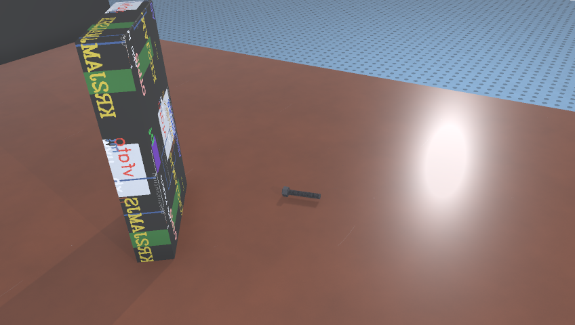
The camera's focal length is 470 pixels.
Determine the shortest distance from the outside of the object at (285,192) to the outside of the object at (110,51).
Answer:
10.2 cm
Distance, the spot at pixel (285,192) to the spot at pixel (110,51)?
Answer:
23.2 cm
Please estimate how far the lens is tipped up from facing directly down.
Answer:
59 degrees
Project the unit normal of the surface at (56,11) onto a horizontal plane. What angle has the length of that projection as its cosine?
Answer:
0 degrees
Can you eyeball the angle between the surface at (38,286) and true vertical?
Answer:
90 degrees
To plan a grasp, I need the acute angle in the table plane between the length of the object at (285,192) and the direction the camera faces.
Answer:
71 degrees
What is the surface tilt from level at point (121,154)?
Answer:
90 degrees
